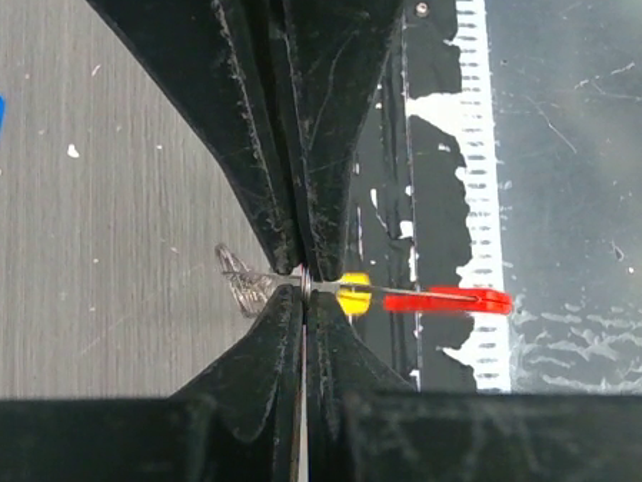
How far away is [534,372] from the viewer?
46.4 cm

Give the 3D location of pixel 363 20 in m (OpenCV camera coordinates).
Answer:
(0.005, -0.027, 0.076)

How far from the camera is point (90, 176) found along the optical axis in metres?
0.450

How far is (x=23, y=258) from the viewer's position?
1.437 feet

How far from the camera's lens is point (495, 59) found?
0.490 m

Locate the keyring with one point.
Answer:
[243, 288]

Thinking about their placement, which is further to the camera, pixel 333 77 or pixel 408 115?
pixel 408 115

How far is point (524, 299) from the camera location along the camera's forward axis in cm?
46.9

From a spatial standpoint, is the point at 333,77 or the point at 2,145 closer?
the point at 333,77

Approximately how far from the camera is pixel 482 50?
49.0cm

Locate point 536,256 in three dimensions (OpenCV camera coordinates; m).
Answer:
(0.165, 0.012, 0.474)

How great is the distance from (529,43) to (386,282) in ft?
0.744

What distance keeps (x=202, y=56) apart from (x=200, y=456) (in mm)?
57

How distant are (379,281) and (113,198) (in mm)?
205

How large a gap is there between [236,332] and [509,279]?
208 millimetres

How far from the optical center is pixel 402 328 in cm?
46.0

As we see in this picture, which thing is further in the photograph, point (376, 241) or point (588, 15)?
point (588, 15)

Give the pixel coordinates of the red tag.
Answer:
(451, 298)

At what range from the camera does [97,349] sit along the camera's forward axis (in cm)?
43.7
